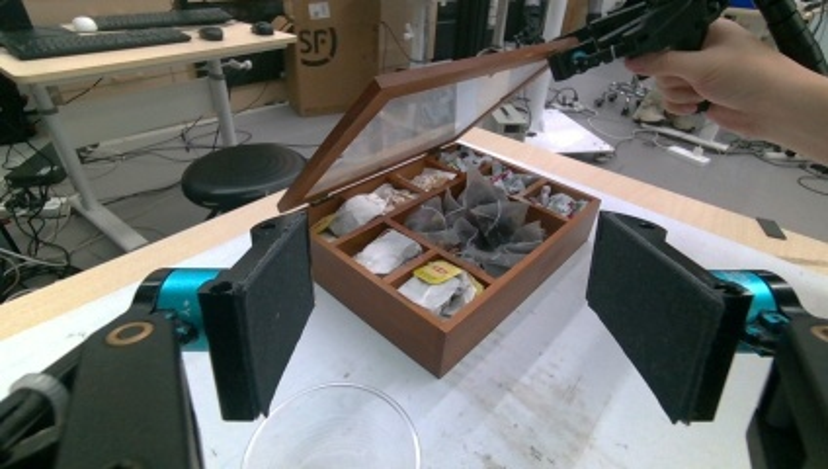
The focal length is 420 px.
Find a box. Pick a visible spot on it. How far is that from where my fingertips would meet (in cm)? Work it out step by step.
Where the fingertips would meet: at (452, 257), depth ≈ 11.2 cm
Box: at (332, 57), depth ≈ 250.6 cm
Forward = object depth − fingertip depth = 250.6 − 11.2 = 239.4 cm
Right of the fingertips ≈ -48.3 cm
Down from the fingertips ≈ -104.6 cm
Straight-line distance = √(forward² + right² + down²) = √(239.4² + (-48.3)² + (-104.6)²) = 265.7 cm
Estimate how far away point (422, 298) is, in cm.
30.3
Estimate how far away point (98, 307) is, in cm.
34.9
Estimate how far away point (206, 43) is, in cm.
132.6
